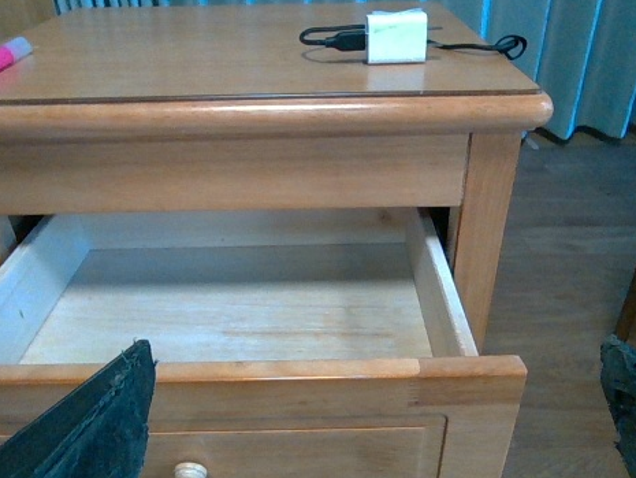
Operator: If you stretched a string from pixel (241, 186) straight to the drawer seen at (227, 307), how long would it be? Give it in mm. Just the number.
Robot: 133
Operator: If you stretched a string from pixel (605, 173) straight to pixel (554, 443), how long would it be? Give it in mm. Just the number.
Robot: 905
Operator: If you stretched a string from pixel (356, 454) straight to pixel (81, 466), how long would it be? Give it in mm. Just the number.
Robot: 253
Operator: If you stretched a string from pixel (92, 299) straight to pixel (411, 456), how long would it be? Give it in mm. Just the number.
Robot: 336
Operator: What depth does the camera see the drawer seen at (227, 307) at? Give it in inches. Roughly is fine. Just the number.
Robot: 19
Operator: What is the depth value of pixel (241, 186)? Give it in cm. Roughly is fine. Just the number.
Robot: 41
